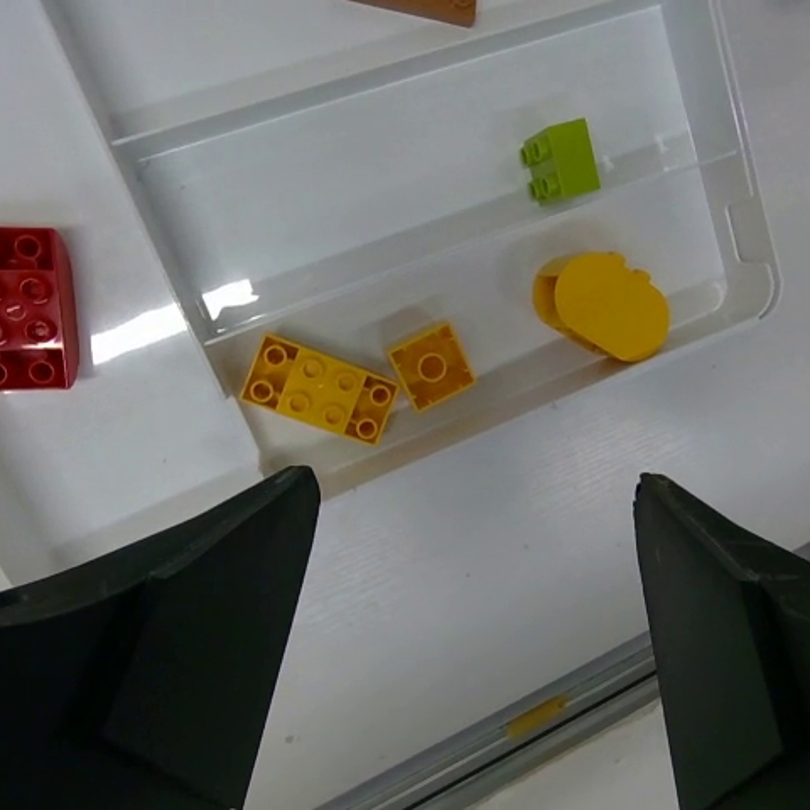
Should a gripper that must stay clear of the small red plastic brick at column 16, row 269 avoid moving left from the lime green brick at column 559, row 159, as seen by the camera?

Yes

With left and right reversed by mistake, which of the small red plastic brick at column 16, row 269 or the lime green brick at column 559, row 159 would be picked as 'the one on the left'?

The lime green brick

